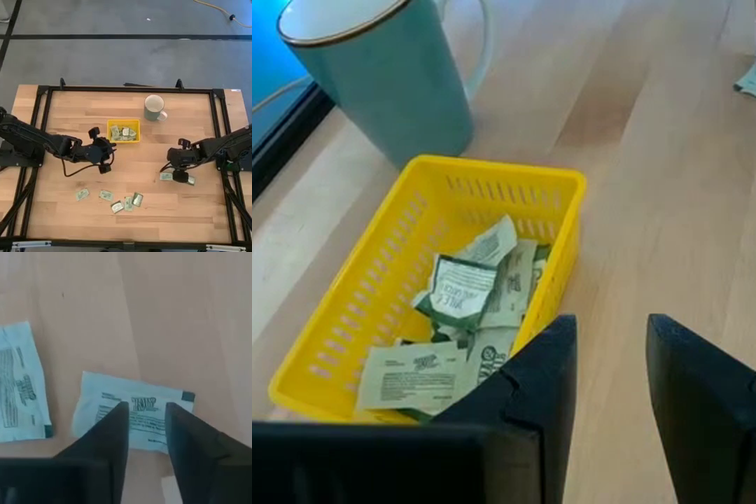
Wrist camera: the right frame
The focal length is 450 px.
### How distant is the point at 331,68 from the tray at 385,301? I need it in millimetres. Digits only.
143

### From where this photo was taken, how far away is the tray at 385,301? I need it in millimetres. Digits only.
267

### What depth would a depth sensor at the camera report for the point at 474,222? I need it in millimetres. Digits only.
294

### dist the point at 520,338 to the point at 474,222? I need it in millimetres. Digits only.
116

